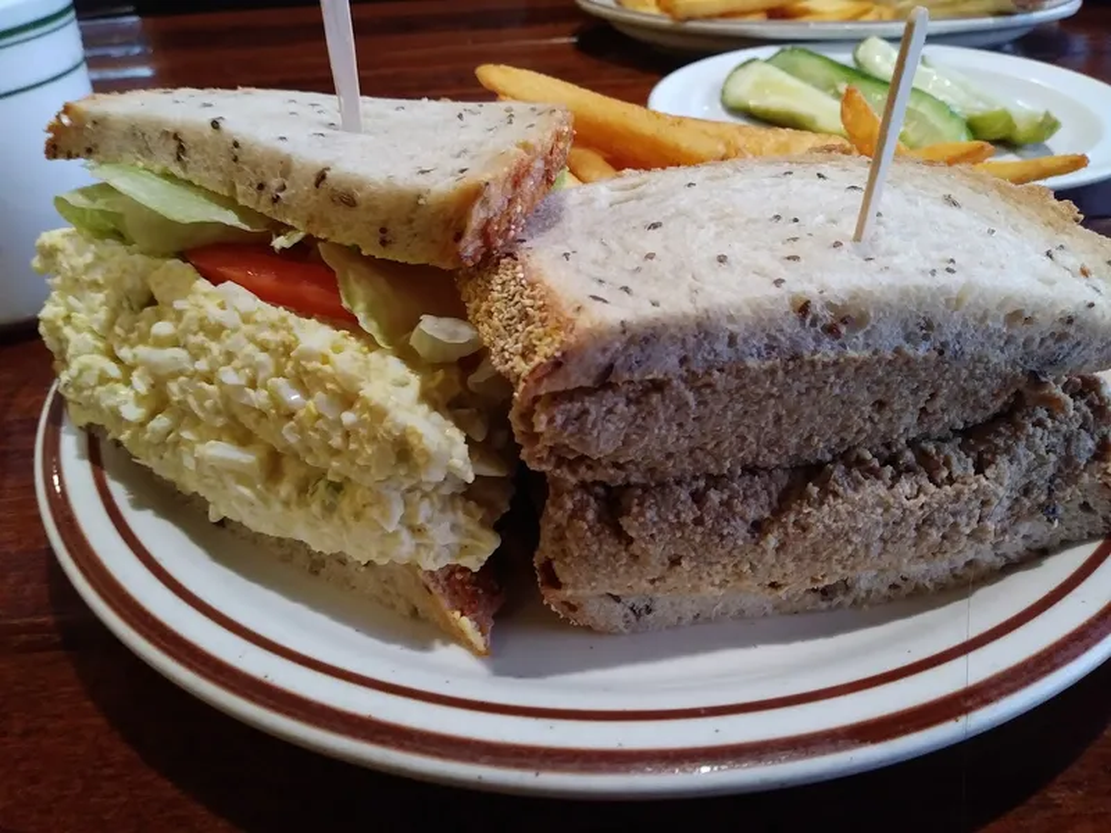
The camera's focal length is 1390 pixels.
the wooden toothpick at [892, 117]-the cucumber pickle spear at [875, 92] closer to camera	wooden toothpick
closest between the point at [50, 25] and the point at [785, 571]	point at [785, 571]
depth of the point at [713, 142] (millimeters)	377
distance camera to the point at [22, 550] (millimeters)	307
